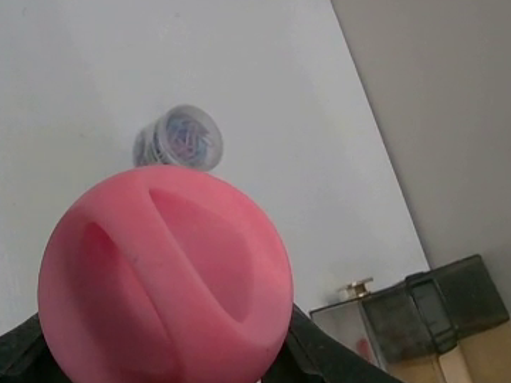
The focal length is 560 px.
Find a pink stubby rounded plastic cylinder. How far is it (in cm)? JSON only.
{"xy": [165, 285], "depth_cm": 7.8}
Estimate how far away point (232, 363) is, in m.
0.08
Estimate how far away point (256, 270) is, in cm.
8.5
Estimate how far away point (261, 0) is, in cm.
66.1
